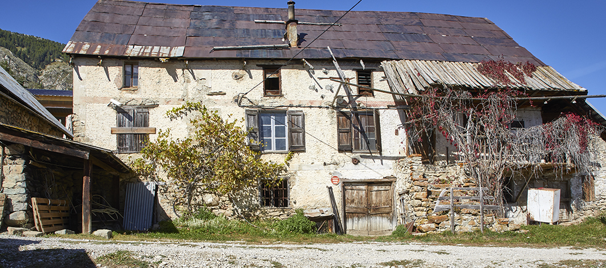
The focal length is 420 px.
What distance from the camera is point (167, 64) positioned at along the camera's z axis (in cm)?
1336

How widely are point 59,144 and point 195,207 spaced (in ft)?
14.5

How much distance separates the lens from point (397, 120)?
45.5ft

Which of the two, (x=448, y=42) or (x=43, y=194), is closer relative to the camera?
(x=43, y=194)

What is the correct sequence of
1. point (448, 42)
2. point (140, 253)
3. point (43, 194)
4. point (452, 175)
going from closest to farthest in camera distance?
1. point (140, 253)
2. point (43, 194)
3. point (452, 175)
4. point (448, 42)

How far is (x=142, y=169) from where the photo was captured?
41.6ft

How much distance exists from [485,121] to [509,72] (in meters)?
2.57

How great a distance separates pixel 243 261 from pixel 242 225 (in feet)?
18.4

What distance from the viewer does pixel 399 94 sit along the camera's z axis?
39.9ft

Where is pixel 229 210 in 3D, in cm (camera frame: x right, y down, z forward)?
(-224, 234, 1282)

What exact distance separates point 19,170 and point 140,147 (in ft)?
12.3

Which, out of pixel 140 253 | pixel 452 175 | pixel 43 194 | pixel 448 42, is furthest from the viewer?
pixel 448 42

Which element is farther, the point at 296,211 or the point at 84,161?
the point at 296,211

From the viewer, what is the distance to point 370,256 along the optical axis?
7995 mm

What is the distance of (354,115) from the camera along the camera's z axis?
13.7m

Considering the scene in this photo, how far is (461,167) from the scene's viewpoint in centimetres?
1231

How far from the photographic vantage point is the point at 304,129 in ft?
44.1

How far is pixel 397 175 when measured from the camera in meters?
13.5

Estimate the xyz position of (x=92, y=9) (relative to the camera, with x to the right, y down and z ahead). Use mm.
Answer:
(-7404, -4366, 14808)

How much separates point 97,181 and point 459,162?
10.8m

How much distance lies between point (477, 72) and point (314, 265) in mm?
9767

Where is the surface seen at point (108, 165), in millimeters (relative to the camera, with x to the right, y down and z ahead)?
(-5404, 861, 11682)

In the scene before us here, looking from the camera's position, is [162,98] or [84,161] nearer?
[84,161]
